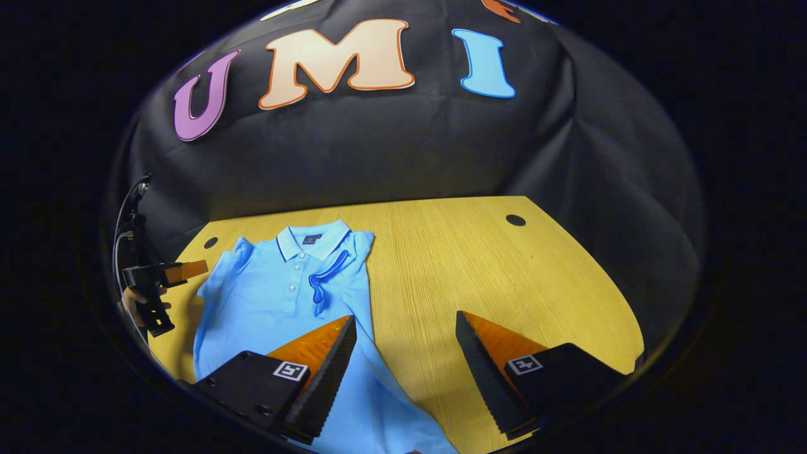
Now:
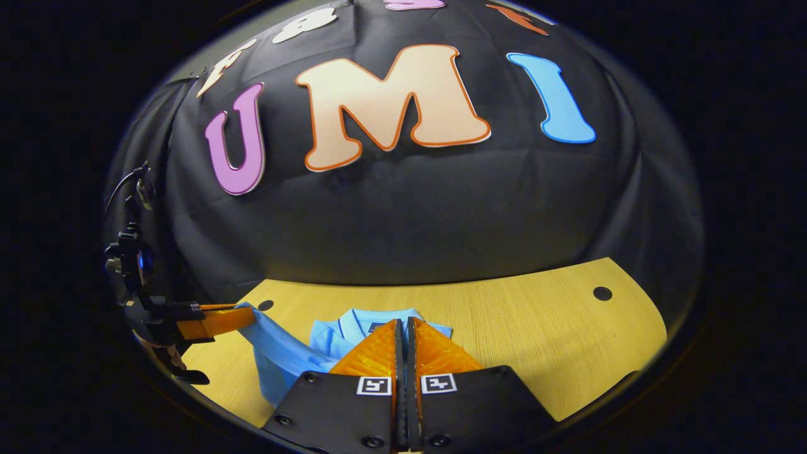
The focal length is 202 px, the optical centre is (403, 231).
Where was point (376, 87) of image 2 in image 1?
[328, 50]
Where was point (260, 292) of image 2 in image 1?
[205, 234]
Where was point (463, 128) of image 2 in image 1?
[392, 77]
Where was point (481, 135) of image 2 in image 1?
[405, 83]
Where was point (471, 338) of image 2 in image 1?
[391, 243]
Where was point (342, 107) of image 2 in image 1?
[297, 63]
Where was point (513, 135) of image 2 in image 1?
[435, 86]
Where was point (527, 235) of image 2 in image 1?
[440, 164]
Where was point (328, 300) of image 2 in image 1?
[268, 225]
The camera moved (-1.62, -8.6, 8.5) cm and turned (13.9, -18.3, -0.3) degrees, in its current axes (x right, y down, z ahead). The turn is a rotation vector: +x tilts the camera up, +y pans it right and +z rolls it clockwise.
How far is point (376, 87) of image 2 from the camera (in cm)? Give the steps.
In image 1: (328, 50)
Lens distortion: too large to triangulate
Depth ≈ 28.0 cm
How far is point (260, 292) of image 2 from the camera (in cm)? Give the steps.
In image 1: (205, 234)
Lens distortion: too large to triangulate
Depth ≈ 48.8 cm
